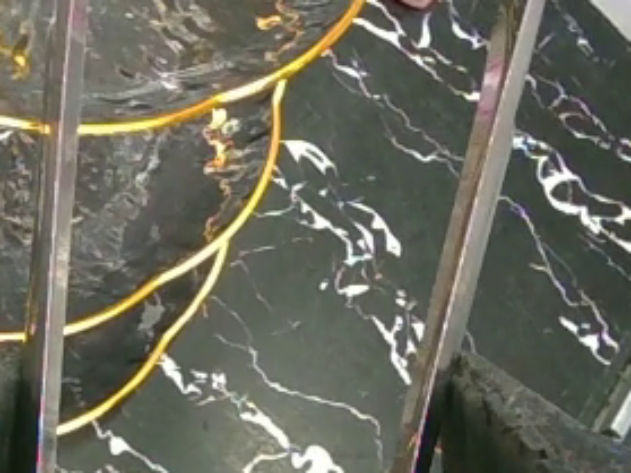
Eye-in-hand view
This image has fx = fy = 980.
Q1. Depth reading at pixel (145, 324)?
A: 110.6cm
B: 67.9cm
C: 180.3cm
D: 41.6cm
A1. D: 41.6cm

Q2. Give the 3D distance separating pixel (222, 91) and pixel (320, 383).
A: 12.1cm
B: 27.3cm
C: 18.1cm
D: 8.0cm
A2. B: 27.3cm

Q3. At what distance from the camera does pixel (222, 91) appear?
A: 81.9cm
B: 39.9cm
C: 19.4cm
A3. C: 19.4cm

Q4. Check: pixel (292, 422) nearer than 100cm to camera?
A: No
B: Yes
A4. B: Yes

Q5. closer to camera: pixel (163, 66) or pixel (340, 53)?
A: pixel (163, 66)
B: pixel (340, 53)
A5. A: pixel (163, 66)

